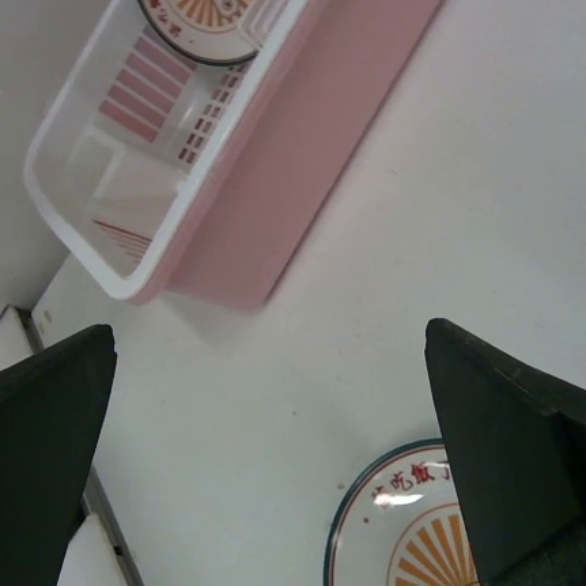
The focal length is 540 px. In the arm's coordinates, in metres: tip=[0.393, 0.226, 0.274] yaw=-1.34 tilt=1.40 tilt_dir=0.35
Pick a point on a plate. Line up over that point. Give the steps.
Plate: at (399, 535)
Where the gripper would land: (516, 447)
Gap right in the picture ≈ -0.084 m
Gap up in the picture ≈ -0.045 m
Picture right, in the arm's axes = (cos(yaw), sin(yaw)) = (cos(-1.34), sin(-1.34)) = (0.229, -0.973)
Picture up, in the arm's axes = (-sin(yaw), cos(yaw)) = (0.973, 0.229)
Move = gap right · picture right + gap up · picture up = -0.084 · (0.229, -0.973) + (-0.045) · (0.973, 0.229) = (-0.063, 0.071) m
New position = tip + move = (0.393, 0.226) + (-0.063, 0.071) = (0.330, 0.297) m
Length of the move = √((-0.063)² + 0.071²) = 0.095 m
Lined up already (within 0.02 m)? 0.095 ≥ 0.02, so no
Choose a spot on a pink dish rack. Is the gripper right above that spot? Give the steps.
Pink dish rack: at (186, 184)
Where the gripper would land: (516, 447)
Gap right in the picture ≈ -0.143 m
Gap up in the picture ≈ 0.170 m
Picture right, in the arm's axes = (cos(yaw), sin(yaw)) = (cos(-1.34), sin(-1.34)) = (0.229, -0.973)
Picture up, in the arm's axes = (-sin(yaw), cos(yaw)) = (0.973, 0.229)
Move = gap right · picture right + gap up · picture up = -0.143 · (0.229, -0.973) + 0.170 · (0.973, 0.229) = (0.133, 0.178) m
New position = tip + move = (0.393, 0.226) + (0.133, 0.178) = (0.526, 0.404) m
Length of the move = √(0.133² + 0.178²) = 0.222 m
Lined up (within 0.02 m)? 0.222 ≥ 0.02, so no
